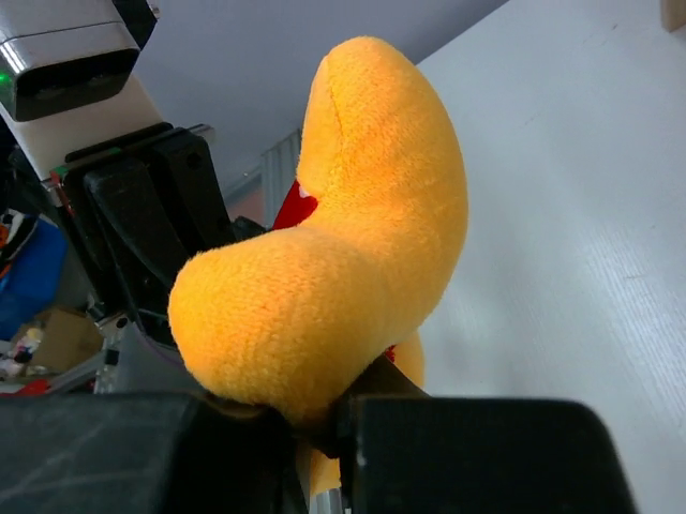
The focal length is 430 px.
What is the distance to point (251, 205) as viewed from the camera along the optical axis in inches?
30.11

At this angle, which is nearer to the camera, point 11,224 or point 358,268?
point 358,268

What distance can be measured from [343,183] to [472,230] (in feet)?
1.286

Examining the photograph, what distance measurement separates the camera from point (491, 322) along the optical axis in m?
0.412

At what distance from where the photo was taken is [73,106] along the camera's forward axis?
0.176m

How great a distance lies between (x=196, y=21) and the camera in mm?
581

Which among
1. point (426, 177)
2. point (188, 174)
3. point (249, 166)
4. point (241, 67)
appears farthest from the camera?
point (249, 166)

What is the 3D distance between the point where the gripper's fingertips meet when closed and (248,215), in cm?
63.7

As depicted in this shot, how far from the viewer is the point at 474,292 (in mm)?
435

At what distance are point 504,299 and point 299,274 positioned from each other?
0.381 m

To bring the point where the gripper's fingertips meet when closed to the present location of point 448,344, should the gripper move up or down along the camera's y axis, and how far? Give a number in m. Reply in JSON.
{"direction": "down", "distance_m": 0.067}

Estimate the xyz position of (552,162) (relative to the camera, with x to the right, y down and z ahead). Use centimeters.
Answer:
(21.4, -10.1, 43.5)

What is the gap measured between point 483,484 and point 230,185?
0.854m

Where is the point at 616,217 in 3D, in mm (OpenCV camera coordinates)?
(244, -38, 377)

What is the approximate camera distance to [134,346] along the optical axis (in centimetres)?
82.6

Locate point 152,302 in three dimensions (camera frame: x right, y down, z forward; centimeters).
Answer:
(-9.6, 2.1, 21.1)

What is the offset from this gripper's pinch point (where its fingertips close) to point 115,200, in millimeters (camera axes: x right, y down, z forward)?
(-87, -43, 19)

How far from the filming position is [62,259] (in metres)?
1.606

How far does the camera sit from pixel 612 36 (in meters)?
0.445

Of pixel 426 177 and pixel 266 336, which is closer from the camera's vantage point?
pixel 266 336

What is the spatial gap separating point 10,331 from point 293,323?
191.0cm

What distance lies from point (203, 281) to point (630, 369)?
0.368 metres

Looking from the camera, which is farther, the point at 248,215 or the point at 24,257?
the point at 24,257

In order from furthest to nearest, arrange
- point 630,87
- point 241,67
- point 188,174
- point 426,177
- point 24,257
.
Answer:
1. point 24,257
2. point 241,67
3. point 630,87
4. point 188,174
5. point 426,177

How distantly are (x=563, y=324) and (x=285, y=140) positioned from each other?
56.5 centimetres

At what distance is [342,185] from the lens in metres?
0.098

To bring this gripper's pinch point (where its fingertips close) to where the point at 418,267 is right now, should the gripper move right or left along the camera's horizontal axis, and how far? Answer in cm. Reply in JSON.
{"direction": "right", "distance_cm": 2.1}
